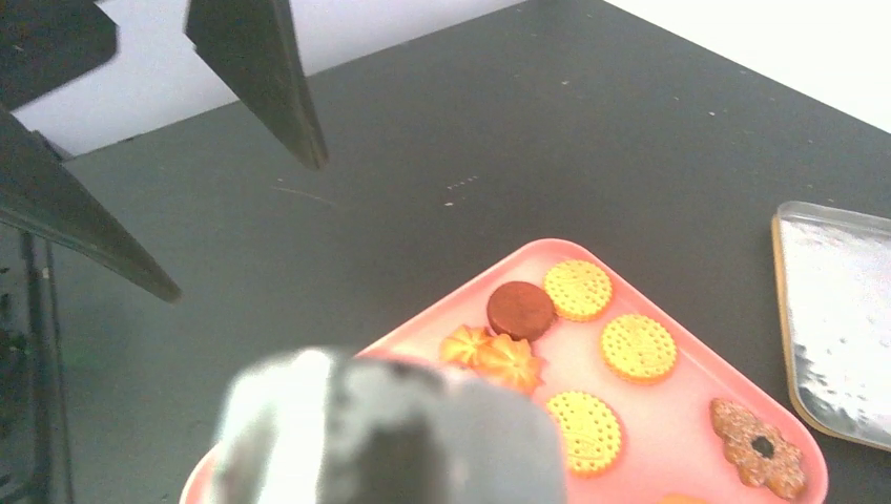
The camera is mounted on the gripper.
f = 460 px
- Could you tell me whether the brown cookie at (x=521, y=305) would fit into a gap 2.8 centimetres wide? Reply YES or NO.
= NO.
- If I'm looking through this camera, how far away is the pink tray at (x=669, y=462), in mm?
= 253
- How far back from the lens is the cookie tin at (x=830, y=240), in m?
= 0.344
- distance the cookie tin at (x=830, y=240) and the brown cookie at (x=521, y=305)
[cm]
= 25.2
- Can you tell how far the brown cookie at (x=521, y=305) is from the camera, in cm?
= 30.4
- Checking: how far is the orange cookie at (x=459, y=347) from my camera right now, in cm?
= 29.3
